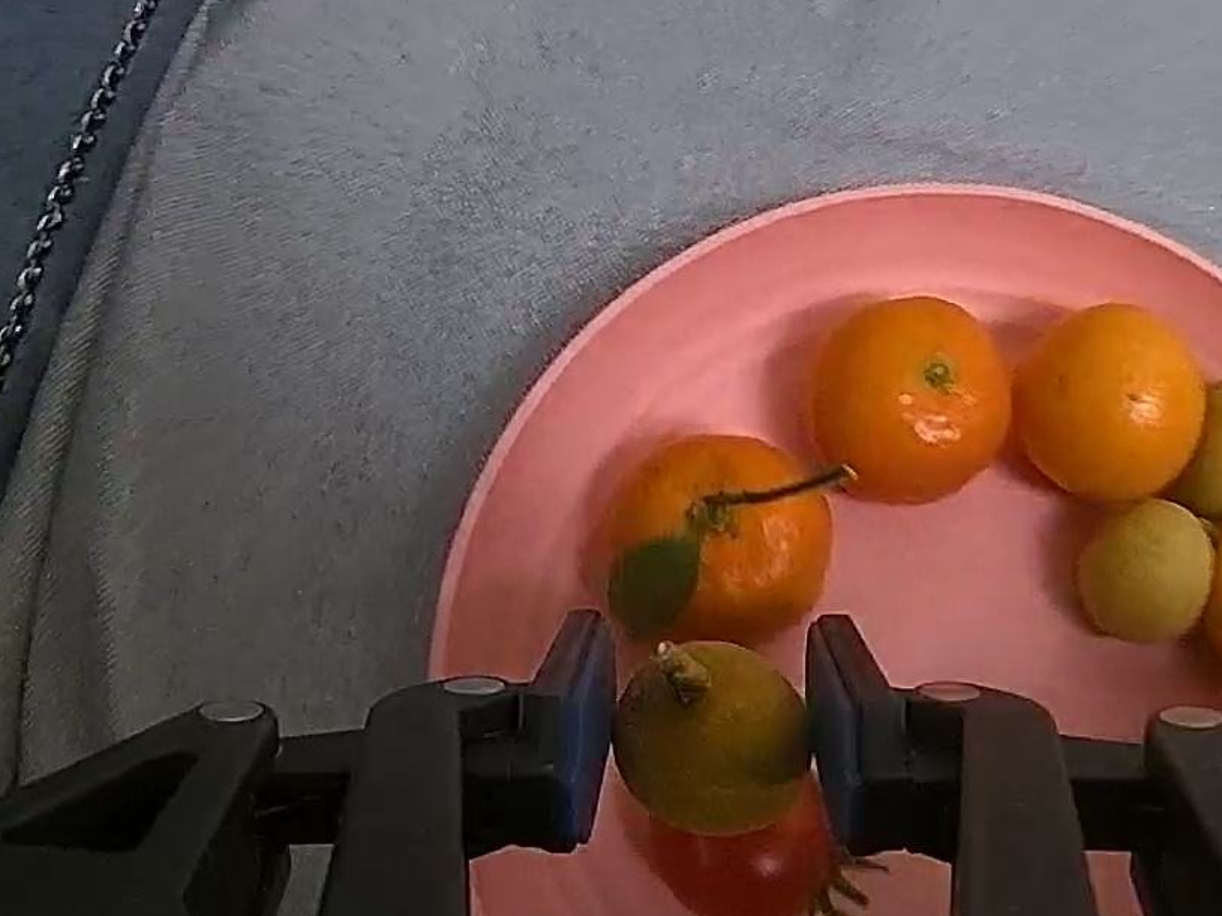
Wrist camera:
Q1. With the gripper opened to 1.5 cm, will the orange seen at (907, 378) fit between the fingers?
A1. no

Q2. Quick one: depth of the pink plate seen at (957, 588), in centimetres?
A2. roughly 20.8 cm

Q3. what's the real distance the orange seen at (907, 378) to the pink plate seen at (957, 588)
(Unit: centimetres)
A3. roughly 4.4 cm

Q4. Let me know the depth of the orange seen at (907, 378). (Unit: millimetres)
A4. roughly 197 mm

